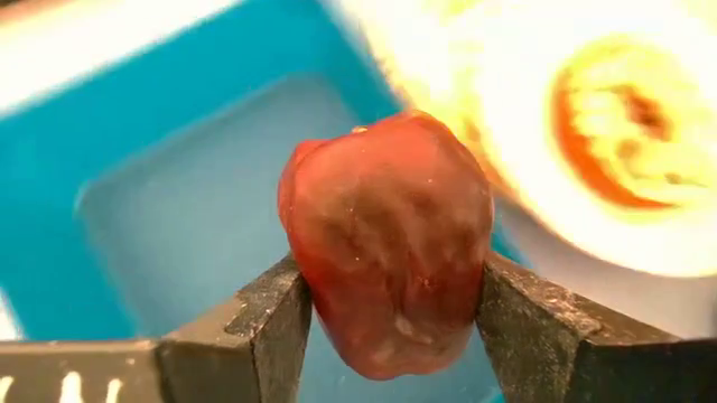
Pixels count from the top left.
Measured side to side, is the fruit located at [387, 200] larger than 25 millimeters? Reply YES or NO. YES.
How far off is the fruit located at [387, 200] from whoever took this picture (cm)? 7.7
